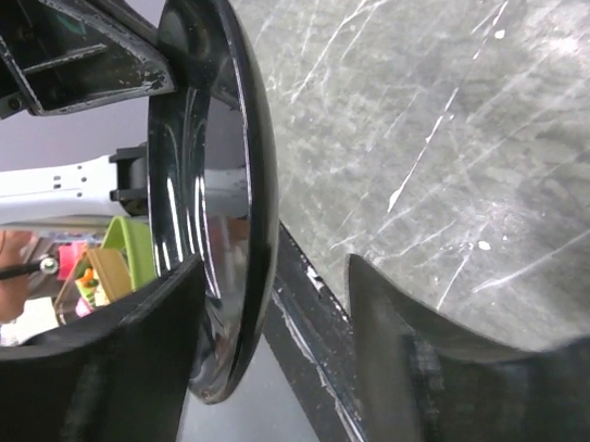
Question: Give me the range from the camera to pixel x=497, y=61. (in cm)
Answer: 28.3 centimeters

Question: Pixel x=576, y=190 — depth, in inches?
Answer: 9.5 inches

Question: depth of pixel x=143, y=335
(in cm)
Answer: 8.5 centimeters

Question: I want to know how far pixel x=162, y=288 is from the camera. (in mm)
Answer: 106 millimeters

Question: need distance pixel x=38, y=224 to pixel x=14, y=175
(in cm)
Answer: 23.0 centimeters

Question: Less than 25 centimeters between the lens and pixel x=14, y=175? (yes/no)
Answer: No

